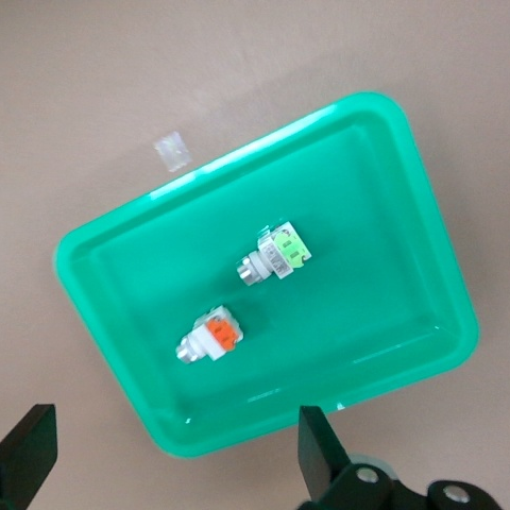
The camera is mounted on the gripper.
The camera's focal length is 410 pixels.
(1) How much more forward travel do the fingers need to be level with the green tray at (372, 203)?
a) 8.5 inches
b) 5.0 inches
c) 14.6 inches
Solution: a)
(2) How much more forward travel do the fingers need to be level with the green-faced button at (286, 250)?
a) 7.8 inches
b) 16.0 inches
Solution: a)
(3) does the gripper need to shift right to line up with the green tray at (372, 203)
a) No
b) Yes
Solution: b)
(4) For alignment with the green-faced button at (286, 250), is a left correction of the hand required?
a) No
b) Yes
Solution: a)
